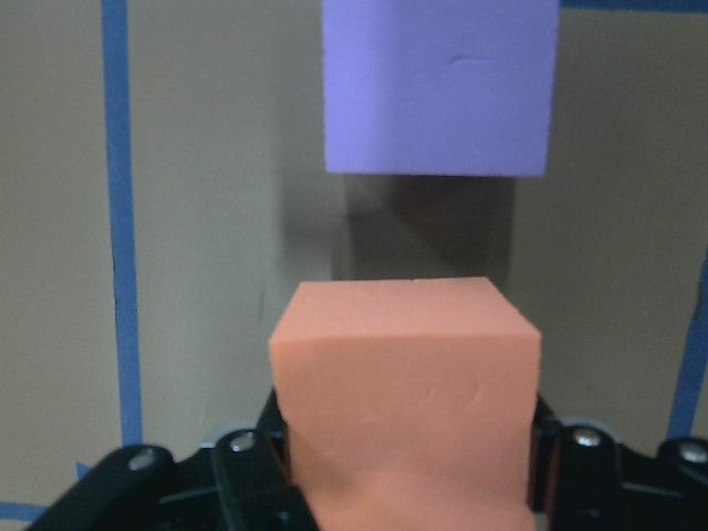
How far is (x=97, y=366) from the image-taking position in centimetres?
22.0

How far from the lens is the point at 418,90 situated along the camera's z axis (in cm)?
13.5

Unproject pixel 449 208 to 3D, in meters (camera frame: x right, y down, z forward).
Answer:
(0.036, -0.023, 0.197)

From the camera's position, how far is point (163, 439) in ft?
0.74

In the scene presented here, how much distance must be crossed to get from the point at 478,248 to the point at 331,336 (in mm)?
99

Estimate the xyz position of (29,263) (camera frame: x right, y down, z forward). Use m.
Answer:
(-0.137, -0.002, 0.215)

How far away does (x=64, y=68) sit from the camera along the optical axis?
199 mm

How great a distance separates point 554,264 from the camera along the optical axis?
0.20m

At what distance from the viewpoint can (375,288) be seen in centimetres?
15.7

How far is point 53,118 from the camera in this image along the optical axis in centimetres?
20.3

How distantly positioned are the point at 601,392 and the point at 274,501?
162 millimetres

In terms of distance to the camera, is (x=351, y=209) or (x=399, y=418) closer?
(x=399, y=418)

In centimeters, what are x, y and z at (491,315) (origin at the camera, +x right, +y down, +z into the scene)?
(3.4, 1.2, 13.0)

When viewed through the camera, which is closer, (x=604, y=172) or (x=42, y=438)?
(x=604, y=172)

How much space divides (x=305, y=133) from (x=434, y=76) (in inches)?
2.97

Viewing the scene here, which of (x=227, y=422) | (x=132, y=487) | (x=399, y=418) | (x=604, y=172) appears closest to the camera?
(x=132, y=487)

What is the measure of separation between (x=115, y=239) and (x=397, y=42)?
14.2 centimetres

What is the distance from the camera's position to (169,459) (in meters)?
0.10

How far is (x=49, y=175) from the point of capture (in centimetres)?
20.7

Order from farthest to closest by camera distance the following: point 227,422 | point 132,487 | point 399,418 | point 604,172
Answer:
point 227,422 > point 604,172 > point 399,418 > point 132,487

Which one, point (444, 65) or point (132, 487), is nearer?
point (132, 487)

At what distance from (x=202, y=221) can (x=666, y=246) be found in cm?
17.9

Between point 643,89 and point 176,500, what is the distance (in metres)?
0.20
